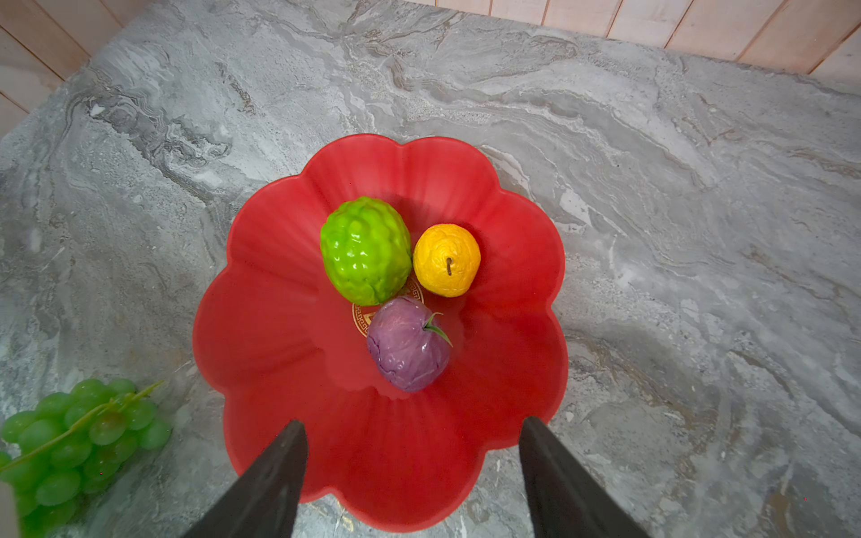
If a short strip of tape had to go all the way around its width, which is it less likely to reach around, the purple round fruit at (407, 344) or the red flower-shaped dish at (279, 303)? The red flower-shaped dish
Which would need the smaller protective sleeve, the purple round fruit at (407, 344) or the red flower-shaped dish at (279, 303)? The purple round fruit
